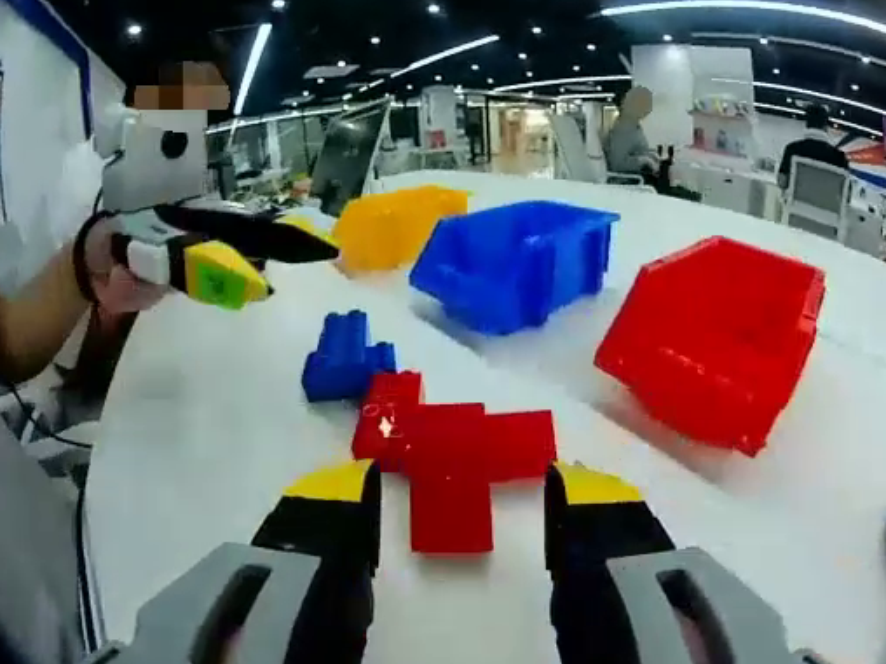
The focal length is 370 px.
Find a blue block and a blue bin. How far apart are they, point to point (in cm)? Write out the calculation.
Blue block: pixel (339, 370), depth ~ 20.3 cm
Blue bin: pixel (552, 265), depth ~ 27.2 cm
Offset in the image plane ~ 15.4 cm
Depth offset = 27.2 - 20.3 = 6.9 cm
Total distance = sqrt(offset in the image plane**2 + depth offset**2) = sqrt(15.4**2 + 6.9**2) = 16.9 cm
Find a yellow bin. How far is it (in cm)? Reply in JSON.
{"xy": [381, 230], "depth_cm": 42.4}
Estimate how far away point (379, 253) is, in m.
0.435
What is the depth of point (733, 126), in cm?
263.1
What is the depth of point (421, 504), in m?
0.131
